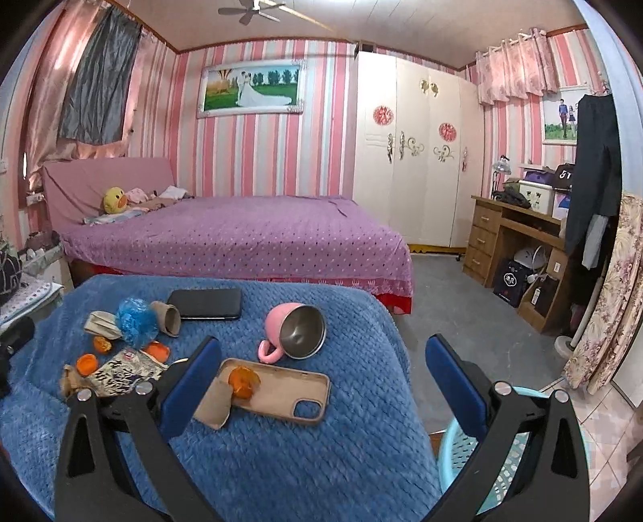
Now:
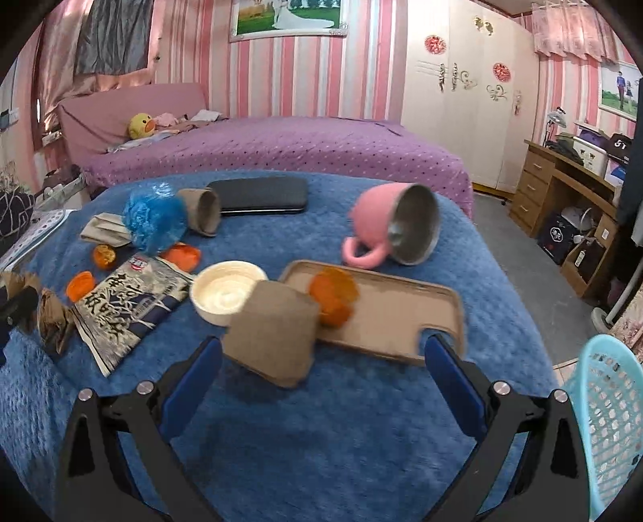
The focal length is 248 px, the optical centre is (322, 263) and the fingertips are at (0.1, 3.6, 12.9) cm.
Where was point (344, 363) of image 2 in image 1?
[250, 418]
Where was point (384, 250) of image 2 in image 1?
[281, 351]
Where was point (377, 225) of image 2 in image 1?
[275, 335]
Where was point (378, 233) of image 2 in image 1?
[276, 340]
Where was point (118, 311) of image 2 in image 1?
[120, 385]
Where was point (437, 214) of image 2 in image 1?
[321, 321]
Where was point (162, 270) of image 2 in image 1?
[146, 361]
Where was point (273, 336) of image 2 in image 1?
[208, 403]
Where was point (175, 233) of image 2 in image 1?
[151, 334]
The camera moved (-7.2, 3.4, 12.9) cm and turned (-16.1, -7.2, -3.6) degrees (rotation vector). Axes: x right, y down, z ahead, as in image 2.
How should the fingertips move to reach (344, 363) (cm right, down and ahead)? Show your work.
Same point in image 1: (250, 418)
Lens distortion: too large to triangulate
Depth ≈ 14.9 cm
Right of the camera ≈ 1.4 cm
Down from the camera ≈ 6.4 cm
Offset = (right, down, depth) − fingertips = (1.4, 6.4, 14.9) − (0.1, 3.6, 12.9) = (1.3, 2.8, 2.0) cm
Would closing now pinch that exact spot? no
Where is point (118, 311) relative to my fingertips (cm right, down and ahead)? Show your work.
Same point in image 1: (120, 385)
Lens distortion: too large to triangulate
Depth ≈ 15.3 cm
Right of the camera ≈ -17.1 cm
Down from the camera ≈ 4.0 cm
Offset = (right, down, depth) − fingertips = (-17.1, 4.0, 15.3) − (0.1, 3.6, 12.9) = (-17.2, 0.4, 2.4) cm
Would closing now pinch that exact spot? no
